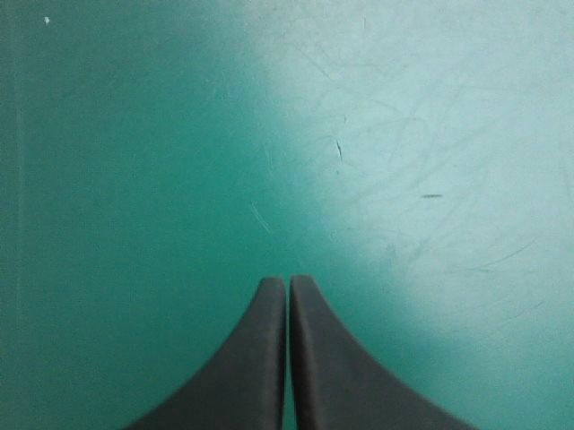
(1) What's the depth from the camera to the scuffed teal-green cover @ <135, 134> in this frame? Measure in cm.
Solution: 25.0 cm
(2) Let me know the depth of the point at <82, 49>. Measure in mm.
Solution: 264 mm
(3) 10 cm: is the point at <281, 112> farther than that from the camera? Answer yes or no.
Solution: yes
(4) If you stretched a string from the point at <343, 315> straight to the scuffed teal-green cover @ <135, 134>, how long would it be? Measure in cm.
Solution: 14.9 cm
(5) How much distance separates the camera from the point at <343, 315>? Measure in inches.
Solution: 8.5 in
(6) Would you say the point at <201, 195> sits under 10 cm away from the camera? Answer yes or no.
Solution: no
